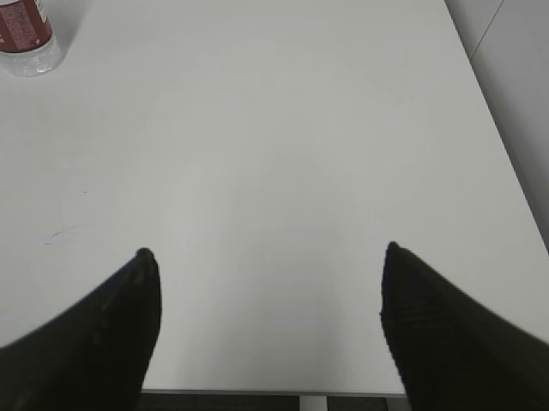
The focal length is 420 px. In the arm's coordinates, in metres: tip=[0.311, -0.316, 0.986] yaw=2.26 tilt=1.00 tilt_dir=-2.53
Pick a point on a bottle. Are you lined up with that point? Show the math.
Bottle: at (29, 47)
Where the gripper would land if lowered straight down: (235, 387)
Error right in the image ≈ -0.220 m
Error up in the image ≈ 0.317 m
Image right, in the arm's axes = (cos(yaw), sin(yaw)) = (cos(2.26), sin(2.26)) = (-0.636, 0.772)
Image up, in the arm's axes = (-sin(yaw), cos(yaw)) = (-0.772, -0.636)
Move = error right × image right + error up × image up = -0.220 × (-0.636, 0.772) + 0.317 × (-0.772, -0.636) = (-0.105, -0.371) m
Target = tip + move = (0.311, -0.316) + (-0.105, -0.371) = (0.206, -0.687) m
Distance to move = √((-0.105)² + (-0.371)²) = 0.386 m
Lined up (within 0.02 m)? 0.386 ≥ 0.02, so no
